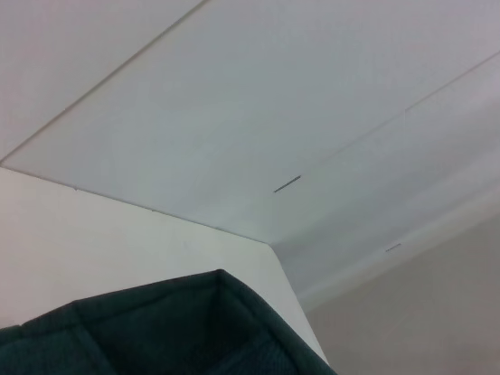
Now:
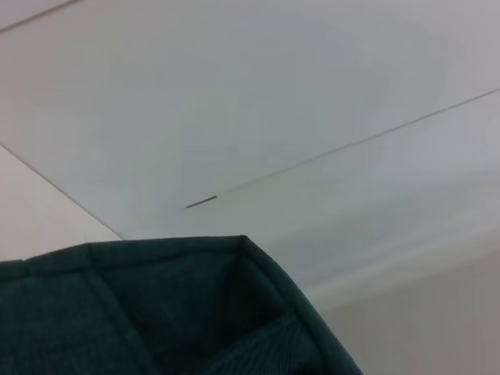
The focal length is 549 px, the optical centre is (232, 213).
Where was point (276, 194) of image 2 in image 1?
[358, 161]
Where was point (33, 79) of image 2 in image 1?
[99, 141]
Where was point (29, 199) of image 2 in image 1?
[125, 232]
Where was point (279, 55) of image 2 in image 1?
[317, 55]
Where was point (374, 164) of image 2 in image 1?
[458, 109]
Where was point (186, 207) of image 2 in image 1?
[272, 193]
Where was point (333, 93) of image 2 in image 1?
[386, 67]
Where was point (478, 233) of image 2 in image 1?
out of view
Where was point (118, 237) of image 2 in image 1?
[218, 230]
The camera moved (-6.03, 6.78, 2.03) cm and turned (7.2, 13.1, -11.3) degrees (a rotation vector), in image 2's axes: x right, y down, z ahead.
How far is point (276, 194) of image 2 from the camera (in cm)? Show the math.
Same point in image 1: (358, 161)
Lens distortion: small
Corrected for the turn = (358, 161) rotated by (-7.2, -13.1, 11.3) degrees = (232, 243)
Parallax in y = 243 - 194 = 49 px
Pixels from centre = 243 - 213 = 30 px
Depth = (focal length * move down - pixels from centre * move ahead) / parallax = (549 * 6.78 - 30 * 2.03) / 49 = (3722.22 - 60.9) / 49 = 3661.32 / 49 = 74.7 cm
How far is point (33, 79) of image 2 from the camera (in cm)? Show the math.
Same point in image 1: (99, 141)
Lens distortion: small
Corrected for the turn = (99, 141) rotated by (-7.2, -13.1, 11.3) degrees = (-29, 168)
Parallax in y = 168 - 79 = 89 px
Pixels from centre = 168 - 213 = -45 px
Depth = (focal length * move down - pixels from centre * move ahead) / parallax = (549 * 6.78 - (-45) * 2.03) / 89 = (3722.22 - (-91.35)) / 89 = 3813.57 / 89 = 42.8 cm
